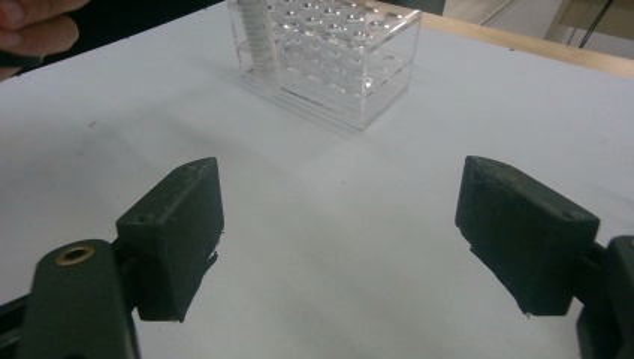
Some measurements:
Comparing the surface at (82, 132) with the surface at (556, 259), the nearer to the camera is the surface at (556, 259).
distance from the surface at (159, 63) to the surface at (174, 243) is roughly 363 mm
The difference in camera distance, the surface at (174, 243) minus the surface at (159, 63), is -297 mm.
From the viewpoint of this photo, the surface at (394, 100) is 301 mm away.
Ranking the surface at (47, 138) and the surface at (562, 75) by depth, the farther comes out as the surface at (562, 75).
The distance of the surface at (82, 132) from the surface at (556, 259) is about 340 mm.
